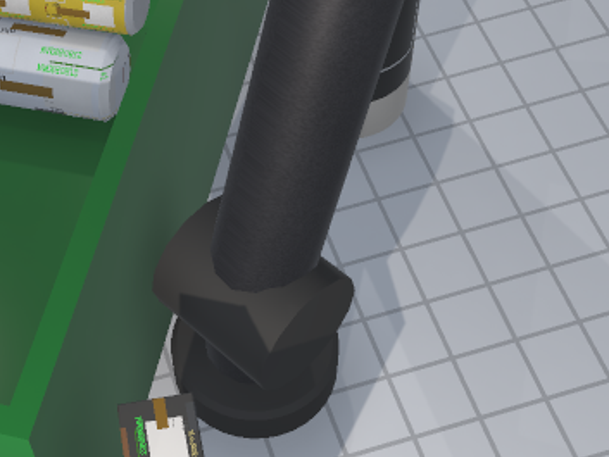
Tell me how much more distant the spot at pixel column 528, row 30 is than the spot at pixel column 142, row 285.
Around 25.7 cm.
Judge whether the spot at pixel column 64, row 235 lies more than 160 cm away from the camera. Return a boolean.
False
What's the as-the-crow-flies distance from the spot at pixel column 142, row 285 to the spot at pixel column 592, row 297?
Around 31.0 cm.
